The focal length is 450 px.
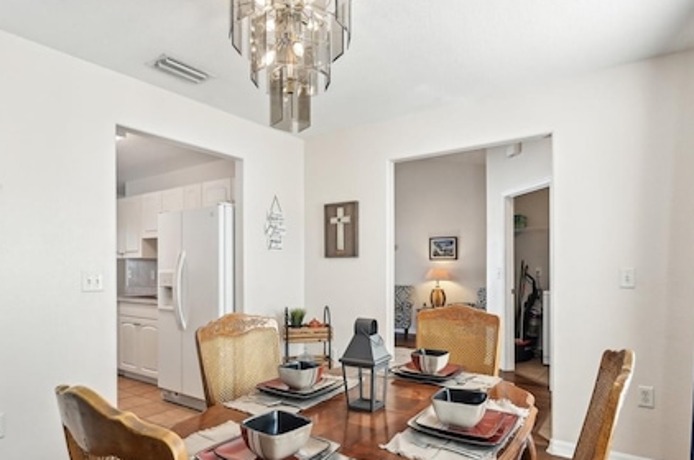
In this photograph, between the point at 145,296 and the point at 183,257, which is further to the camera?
the point at 145,296

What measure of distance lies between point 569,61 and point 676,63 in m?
0.55

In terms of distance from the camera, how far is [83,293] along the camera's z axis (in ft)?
8.27

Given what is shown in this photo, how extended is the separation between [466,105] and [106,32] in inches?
91.0

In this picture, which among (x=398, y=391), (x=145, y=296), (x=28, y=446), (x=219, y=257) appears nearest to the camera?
(x=398, y=391)

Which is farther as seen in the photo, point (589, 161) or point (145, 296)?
point (145, 296)

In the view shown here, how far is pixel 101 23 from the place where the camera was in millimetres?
2273

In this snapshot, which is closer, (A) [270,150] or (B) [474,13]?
(B) [474,13]

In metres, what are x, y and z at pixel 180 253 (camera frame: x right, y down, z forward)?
(-1.45, 0.22, 3.87)

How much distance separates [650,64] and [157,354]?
177 inches

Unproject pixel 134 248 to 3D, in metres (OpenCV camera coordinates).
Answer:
(-2.48, 0.23, 5.19)

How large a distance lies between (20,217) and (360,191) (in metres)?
2.38

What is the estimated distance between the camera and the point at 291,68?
174cm

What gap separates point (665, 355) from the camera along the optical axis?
2575 millimetres

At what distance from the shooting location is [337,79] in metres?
2.96

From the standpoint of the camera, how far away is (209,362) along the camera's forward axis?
179 centimetres

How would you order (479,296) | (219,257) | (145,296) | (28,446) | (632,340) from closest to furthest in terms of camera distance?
(28,446), (632,340), (219,257), (145,296), (479,296)

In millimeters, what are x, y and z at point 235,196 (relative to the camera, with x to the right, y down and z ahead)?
(-916, -265, 3719)

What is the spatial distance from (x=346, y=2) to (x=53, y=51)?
175 cm

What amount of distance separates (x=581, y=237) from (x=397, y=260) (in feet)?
14.7

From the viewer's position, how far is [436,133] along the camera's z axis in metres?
3.48

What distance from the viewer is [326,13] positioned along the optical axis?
68.8 inches

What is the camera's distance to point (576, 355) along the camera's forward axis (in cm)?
282
